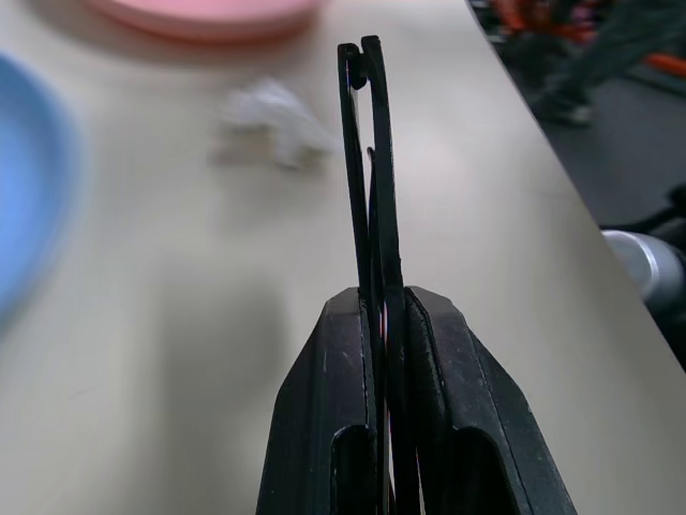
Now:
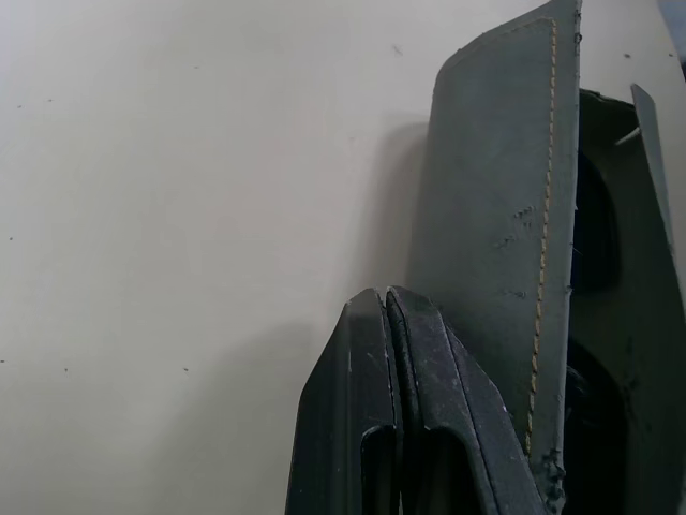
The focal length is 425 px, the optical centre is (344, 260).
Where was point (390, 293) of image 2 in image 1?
on the gripper
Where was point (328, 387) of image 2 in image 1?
on the gripper
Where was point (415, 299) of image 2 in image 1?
on the gripper
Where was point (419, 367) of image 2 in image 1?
on the gripper
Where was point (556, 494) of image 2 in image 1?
on the gripper
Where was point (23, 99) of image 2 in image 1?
out of view
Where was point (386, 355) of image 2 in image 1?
on the gripper
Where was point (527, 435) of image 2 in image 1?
on the gripper
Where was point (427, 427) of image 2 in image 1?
on the gripper
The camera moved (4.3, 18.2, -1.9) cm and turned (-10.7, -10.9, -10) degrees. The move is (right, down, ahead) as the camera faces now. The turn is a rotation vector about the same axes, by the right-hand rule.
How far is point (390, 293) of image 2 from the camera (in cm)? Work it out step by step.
In image 1: it moves with the camera, so can't triangulate
Estimated depth ≈ 9.1 cm
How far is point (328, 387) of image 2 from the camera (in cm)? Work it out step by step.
In image 1: it moves with the camera, so can't triangulate
Estimated depth ≈ 6.5 cm
